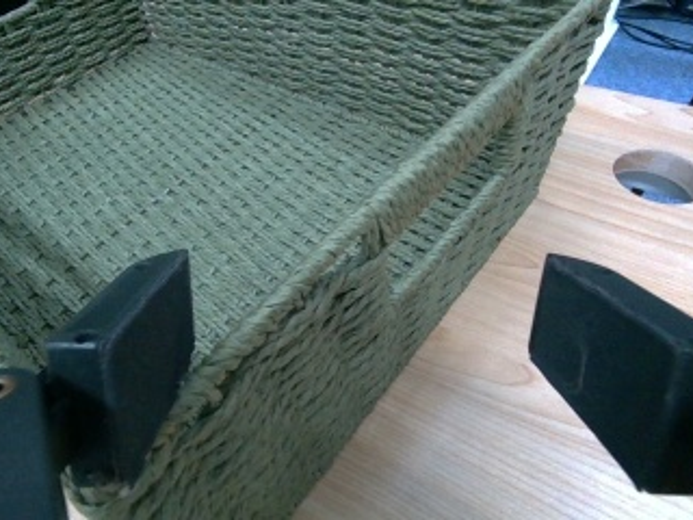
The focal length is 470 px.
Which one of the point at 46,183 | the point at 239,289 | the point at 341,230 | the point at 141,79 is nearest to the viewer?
the point at 341,230

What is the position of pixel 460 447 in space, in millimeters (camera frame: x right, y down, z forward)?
(45, 75, 190)

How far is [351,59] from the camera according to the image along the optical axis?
0.309 m

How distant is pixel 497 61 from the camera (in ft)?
0.851

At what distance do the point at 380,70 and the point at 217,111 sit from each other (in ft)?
0.417

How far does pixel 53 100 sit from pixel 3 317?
21.3 cm

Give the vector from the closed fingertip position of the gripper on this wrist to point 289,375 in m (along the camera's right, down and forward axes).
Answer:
(-0.016, 0.023, 0.005)

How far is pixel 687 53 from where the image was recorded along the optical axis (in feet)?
4.984

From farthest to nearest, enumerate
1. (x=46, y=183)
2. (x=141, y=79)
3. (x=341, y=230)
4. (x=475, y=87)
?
(x=141, y=79) → (x=46, y=183) → (x=475, y=87) → (x=341, y=230)

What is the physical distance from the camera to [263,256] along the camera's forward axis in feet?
0.844

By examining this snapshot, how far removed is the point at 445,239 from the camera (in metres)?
0.172

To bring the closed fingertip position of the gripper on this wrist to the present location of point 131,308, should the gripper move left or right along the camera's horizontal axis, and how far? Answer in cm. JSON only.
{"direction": "left", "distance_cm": 3.4}

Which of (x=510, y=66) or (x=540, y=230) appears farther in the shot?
(x=540, y=230)

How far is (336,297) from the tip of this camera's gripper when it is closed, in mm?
8

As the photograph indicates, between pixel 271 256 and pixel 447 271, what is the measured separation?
106 mm

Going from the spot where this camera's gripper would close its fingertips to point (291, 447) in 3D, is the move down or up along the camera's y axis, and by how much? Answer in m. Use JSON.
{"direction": "down", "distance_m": 0.050}

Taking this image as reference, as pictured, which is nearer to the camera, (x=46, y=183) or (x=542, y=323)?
(x=542, y=323)

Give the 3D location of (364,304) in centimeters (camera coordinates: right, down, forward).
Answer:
(0.5, 1.3, 13.6)

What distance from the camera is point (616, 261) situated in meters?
0.248

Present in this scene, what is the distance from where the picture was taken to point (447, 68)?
276mm

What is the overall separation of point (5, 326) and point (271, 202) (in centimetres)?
15.7

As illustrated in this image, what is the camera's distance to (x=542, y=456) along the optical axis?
0.615ft

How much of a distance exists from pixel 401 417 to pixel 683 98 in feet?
5.158

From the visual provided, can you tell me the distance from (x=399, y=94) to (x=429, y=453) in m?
0.217

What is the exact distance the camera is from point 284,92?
1.181 feet

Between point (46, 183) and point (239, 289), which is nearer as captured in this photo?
point (239, 289)

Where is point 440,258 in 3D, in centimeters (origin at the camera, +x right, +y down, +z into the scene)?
(3.3, 0.0, 17.2)
